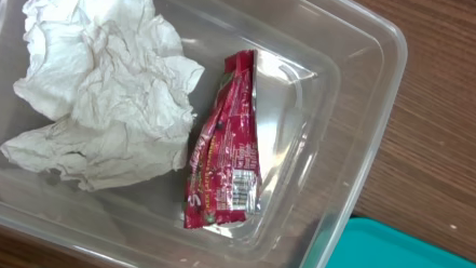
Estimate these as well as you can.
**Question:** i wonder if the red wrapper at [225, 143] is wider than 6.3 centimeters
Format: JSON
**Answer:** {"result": false}

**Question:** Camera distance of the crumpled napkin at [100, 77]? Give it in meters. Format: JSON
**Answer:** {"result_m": 0.244}

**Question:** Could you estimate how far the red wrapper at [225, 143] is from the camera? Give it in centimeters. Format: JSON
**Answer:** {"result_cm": 26.3}

